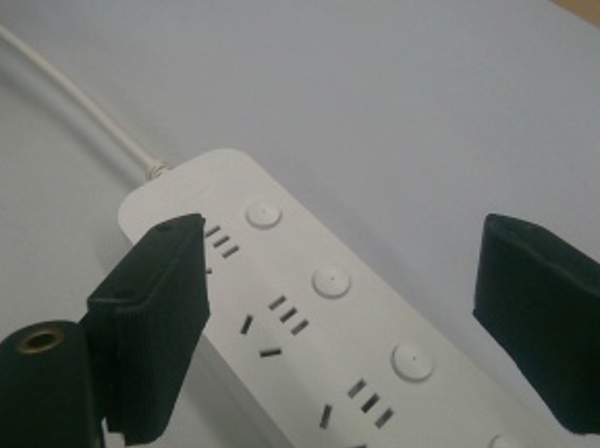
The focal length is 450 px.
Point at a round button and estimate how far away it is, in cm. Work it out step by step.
Pixel: (410, 359)
Endpoints: (393, 362), (432, 362)
Apparent size = 432 - 393 = 39 px
True size ≈ 1.4 cm
Distance = focal length × true size / apparent size = 450 × 1.4 / 39 = 16.2 cm
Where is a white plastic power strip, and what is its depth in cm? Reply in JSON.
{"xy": [358, 388], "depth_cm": 15.3}
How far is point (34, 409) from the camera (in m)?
0.05
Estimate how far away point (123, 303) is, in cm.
6.7
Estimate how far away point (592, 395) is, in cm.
7.3
